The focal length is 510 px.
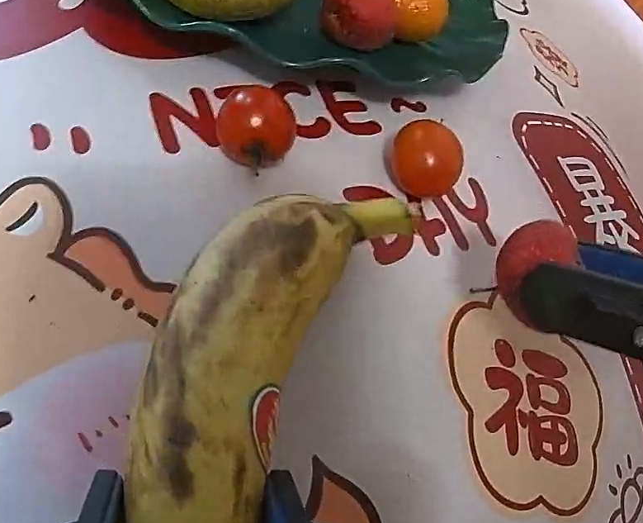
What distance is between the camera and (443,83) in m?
0.245

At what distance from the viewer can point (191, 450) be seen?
9.2 cm

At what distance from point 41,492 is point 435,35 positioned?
251 mm

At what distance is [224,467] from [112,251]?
0.264 feet

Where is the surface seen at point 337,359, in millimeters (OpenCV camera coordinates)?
(5, 29, 152)

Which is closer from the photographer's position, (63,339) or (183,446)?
(183,446)

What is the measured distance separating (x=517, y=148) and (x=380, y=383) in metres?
0.154

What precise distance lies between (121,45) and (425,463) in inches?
7.64

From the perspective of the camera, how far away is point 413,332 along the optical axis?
16.7cm

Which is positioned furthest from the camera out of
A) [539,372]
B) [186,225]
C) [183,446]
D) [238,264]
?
[539,372]

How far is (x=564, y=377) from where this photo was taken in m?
0.185

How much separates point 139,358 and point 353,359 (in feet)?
0.211

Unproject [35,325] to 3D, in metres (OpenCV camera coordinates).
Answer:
(-0.079, 0.016, 0.125)

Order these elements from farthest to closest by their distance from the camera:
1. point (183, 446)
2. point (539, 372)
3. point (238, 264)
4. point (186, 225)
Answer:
point (539, 372)
point (186, 225)
point (238, 264)
point (183, 446)

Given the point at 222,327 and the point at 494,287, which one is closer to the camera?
the point at 222,327

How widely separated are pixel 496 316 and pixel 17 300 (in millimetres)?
164

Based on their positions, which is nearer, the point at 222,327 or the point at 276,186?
the point at 222,327

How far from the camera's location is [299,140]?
0.190 meters

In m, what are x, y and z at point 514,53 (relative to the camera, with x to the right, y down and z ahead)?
(0.133, -0.138, 0.299)

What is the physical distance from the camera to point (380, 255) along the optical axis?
0.176 m

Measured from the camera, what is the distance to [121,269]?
0.465ft

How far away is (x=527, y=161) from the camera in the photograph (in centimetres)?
24.0

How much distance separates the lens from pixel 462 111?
23.8 centimetres
